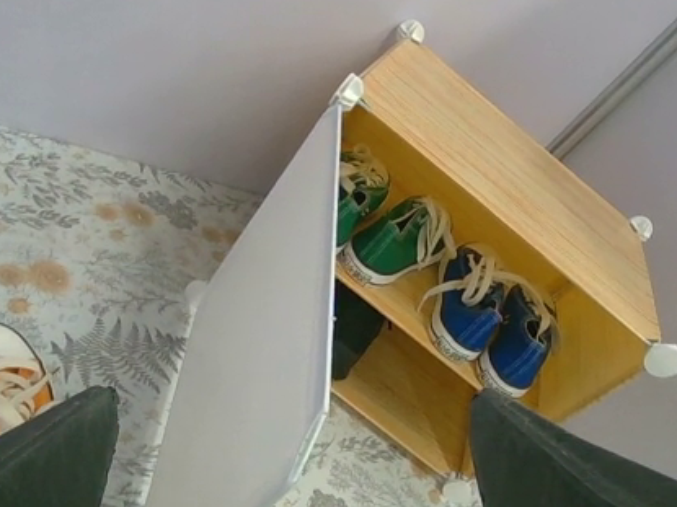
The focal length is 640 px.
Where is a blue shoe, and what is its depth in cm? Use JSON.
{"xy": [514, 359], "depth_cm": 69.8}
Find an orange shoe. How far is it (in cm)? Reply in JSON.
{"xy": [5, 370], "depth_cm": 52.6}
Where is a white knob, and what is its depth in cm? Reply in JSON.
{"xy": [666, 359], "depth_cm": 60.6}
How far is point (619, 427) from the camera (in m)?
0.939
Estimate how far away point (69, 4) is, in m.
0.677
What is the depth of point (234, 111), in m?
0.851
